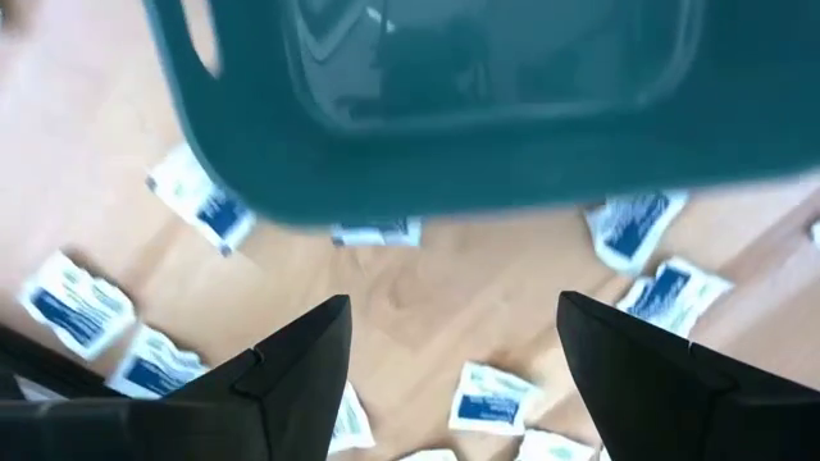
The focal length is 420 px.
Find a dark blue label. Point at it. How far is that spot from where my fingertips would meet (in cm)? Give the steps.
Where the fingertips would meet: at (451, 307), depth ≈ 11.0 cm
Dark blue label: at (479, 407), depth ≈ 25.0 cm
Ahead = object depth − fingertip depth = 25.0 − 11.0 = 14.0 cm
Right of the fingertips ≈ 3.0 cm
Down from the fingertips ≈ 8.6 cm
Total distance = √(ahead² + right² + down²) = √(14.0² + 3.0² + 8.6²) = 16.7 cm
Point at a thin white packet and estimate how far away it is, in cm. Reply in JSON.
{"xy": [668, 300], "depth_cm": 22.7}
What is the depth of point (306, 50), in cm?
17.4
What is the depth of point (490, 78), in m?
0.181
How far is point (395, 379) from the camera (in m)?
0.243
